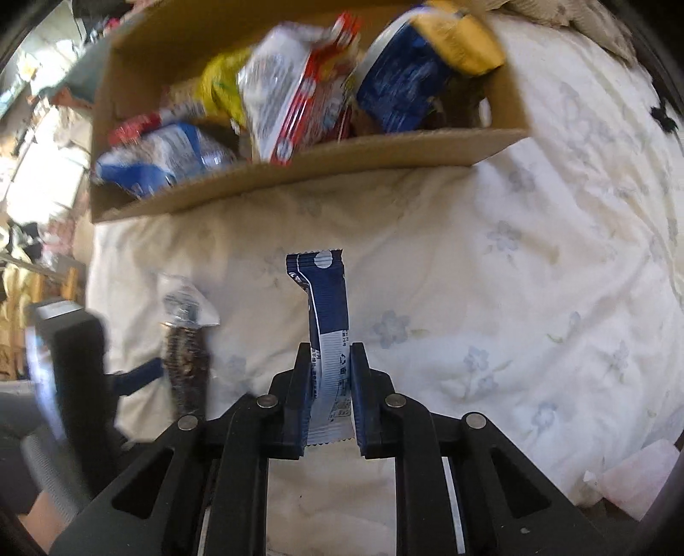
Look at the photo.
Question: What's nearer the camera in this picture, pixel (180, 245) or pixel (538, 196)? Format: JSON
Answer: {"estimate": "pixel (538, 196)"}

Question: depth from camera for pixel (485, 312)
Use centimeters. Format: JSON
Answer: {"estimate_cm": 13.3}

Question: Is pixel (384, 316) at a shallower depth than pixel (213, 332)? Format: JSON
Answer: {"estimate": true}

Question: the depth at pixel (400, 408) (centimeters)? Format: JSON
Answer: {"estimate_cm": 7.4}

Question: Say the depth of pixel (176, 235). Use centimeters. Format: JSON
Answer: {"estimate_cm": 20.9}

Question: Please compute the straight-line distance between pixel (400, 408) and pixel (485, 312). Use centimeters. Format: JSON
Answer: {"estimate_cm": 9.2}

